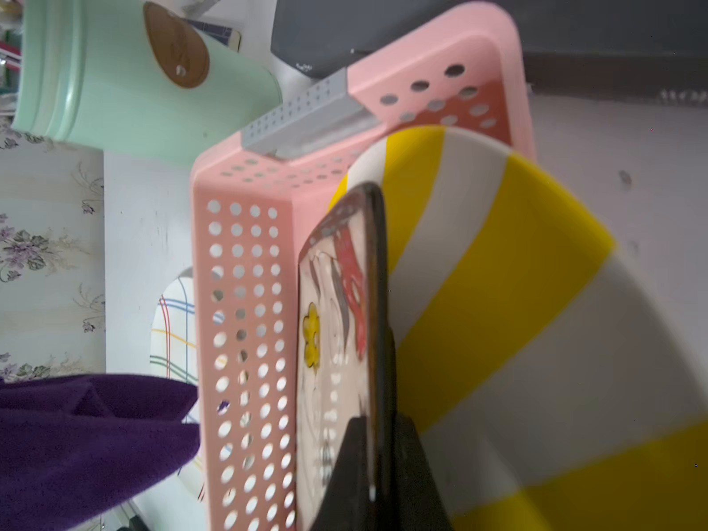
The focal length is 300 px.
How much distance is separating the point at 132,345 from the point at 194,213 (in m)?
0.467

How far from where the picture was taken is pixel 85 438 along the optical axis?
0.627ft

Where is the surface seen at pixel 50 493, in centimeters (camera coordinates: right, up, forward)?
(-17.2, -12.1, 18.3)

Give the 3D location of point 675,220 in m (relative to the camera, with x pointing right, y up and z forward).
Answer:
(0.142, 0.019, 0.121)

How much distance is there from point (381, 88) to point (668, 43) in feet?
0.334

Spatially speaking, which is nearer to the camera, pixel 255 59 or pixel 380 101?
pixel 380 101

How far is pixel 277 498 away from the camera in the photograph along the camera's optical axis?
0.754 feet

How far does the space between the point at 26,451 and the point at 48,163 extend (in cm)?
64.4

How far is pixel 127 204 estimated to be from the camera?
55.2cm

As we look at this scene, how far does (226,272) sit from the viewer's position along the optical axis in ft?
0.745

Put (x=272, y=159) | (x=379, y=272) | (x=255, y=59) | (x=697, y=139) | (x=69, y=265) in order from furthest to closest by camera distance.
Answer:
(x=69, y=265) > (x=255, y=59) > (x=272, y=159) > (x=697, y=139) > (x=379, y=272)

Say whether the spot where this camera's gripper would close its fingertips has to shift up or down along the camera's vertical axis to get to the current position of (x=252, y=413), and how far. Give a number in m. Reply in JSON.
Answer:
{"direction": "down", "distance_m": 0.051}

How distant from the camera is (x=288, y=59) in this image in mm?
225

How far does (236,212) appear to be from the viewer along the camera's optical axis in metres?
0.230

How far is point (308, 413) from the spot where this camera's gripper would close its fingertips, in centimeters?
10.4

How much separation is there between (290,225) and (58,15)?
167 millimetres

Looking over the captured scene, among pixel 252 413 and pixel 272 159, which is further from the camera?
pixel 252 413

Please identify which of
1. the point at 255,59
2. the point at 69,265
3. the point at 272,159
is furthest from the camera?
the point at 69,265

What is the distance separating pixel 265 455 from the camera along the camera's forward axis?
230mm

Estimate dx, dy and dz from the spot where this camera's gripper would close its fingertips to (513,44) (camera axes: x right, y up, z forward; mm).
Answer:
(43, 116, -4)

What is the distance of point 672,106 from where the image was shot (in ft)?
0.385

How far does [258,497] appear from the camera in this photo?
0.222m

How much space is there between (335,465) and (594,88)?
0.553 ft

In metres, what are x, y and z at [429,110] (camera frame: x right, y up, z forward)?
(0.035, 0.068, 0.137)

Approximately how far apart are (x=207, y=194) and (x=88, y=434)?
0.155m

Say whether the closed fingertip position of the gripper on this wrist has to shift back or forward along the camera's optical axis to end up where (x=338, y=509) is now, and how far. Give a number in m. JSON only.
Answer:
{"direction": "back", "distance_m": 0.034}
